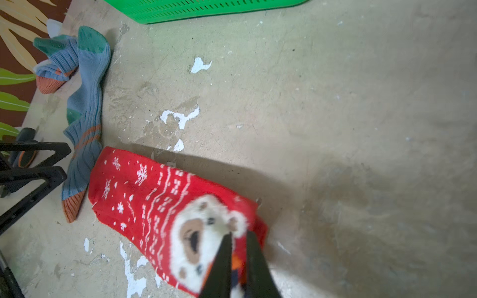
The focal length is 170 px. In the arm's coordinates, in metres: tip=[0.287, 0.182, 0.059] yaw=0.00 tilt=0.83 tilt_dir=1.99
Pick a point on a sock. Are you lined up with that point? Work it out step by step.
Sock: at (85, 100)
Spot straight below the gripper: (246, 239)
Gap right in the image ≈ -0.319 m
Gap up in the image ≈ 0.179 m
Image right, in the arm's axes = (cos(yaw), sin(yaw)) = (cos(0.00), sin(0.00)) = (1.000, 0.000)
Image up, in the arm's axes = (-sin(yaw), cos(yaw)) = (0.000, 1.000)
Move = gap right * image right + gap up * image up = -0.319 * (1.000, 0.000) + 0.179 * (0.000, 1.000) = (-0.319, 0.179) m
Target = tip + move = (0.287, 0.182) + (-0.319, 0.179) = (-0.032, 0.361) m
Distance to move = sqrt((-0.319)^2 + 0.179^2) = 0.366 m
Lined up (within 0.02 m)? 0.366 >= 0.02, so no
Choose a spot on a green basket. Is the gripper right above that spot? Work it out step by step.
Green basket: at (146, 11)
Spot straight below the gripper: (246, 239)
Gap right in the image ≈ -0.150 m
Gap up in the image ≈ 0.260 m
Image right, in the arm's axes = (cos(yaw), sin(yaw)) = (cos(0.00), sin(0.00)) = (1.000, 0.000)
Image up, in the arm's axes = (-sin(yaw), cos(yaw)) = (0.000, 1.000)
Move = gap right * image right + gap up * image up = -0.150 * (1.000, 0.000) + 0.260 * (0.000, 1.000) = (-0.150, 0.260) m
Target = tip + move = (0.287, 0.182) + (-0.150, 0.260) = (0.137, 0.442) m
Distance to move = sqrt((-0.150)^2 + 0.260^2) = 0.300 m
Lined up (within 0.02 m)? 0.300 >= 0.02, so no
